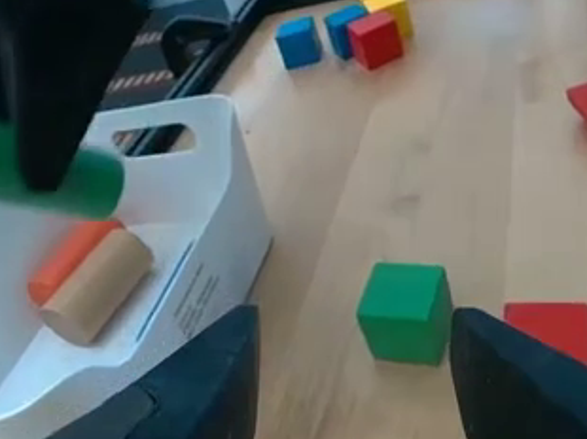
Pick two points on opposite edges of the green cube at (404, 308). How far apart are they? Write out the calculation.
Actual size ≈ 4.1 cm
Edges: (402, 363), (406, 264)
Size in the image = √((406 - 402)² + (363 - 264)²) = 99 px
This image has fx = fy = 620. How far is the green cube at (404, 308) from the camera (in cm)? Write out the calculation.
Depth = focal length × actual size / size in the image = 620 × 4.1 / 99 = 25.7 cm
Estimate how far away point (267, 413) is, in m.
0.261
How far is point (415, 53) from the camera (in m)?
0.464
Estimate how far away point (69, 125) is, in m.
0.217
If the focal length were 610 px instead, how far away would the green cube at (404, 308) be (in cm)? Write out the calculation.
Depth = focal length × actual size / size in the image = 610 × 4.1 / 99 = 25.3 cm
